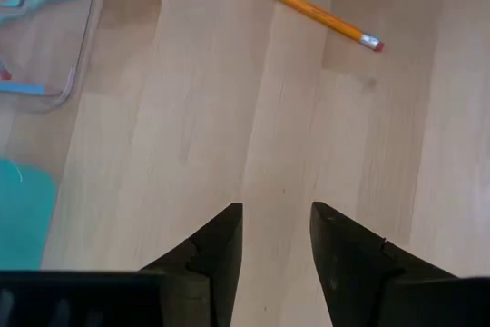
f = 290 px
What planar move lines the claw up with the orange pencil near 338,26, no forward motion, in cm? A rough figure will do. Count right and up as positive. +6, +8
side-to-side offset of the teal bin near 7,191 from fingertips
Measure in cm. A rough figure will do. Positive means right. -16
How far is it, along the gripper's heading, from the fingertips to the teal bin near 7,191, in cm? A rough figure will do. 6
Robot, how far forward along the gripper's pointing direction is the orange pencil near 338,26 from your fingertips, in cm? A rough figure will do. 17
